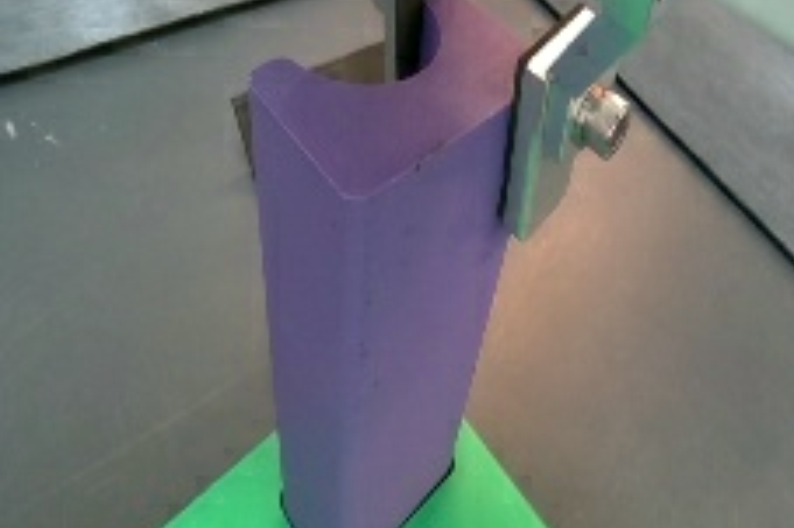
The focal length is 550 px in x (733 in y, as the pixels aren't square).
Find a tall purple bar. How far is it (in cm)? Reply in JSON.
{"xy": [383, 239], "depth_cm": 10.4}
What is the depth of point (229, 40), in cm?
44.1
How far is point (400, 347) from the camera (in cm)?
13.0
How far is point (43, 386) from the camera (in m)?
0.277
